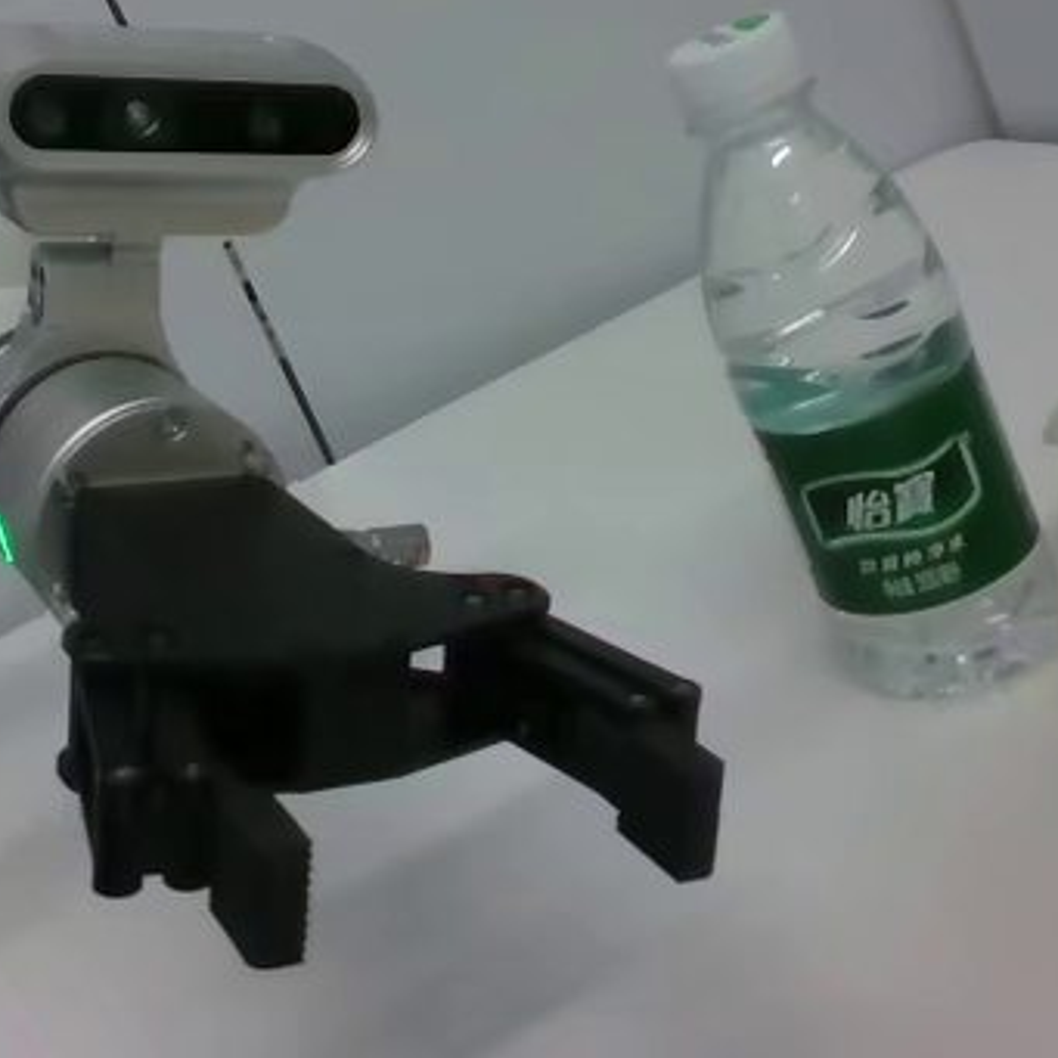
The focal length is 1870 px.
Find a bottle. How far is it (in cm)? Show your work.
Pixel: (836, 314)
Opposite edges: (730, 27), (970, 688)
Size in the image = sqrt((970 - 730)**2 + (688 - 27)**2) = 703 px
Actual size ~ 18.0 cm
Depth = focal length * actual size / size in the image = 1870 * 18.0 / 703 = 47.9 cm
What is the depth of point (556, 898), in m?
0.472
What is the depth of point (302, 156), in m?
0.411
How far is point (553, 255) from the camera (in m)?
0.914
